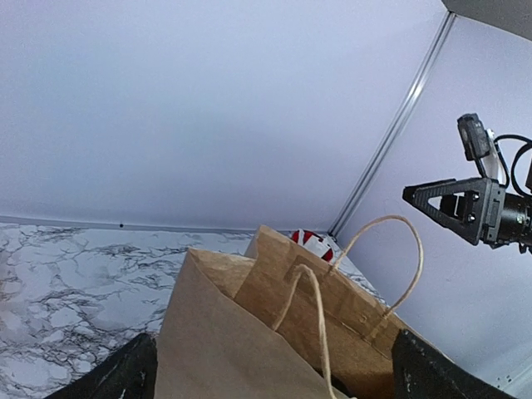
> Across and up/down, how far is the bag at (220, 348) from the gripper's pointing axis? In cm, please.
Go 4.1 cm to the left and 10.1 cm down.
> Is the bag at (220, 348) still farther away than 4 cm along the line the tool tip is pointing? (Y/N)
Y.
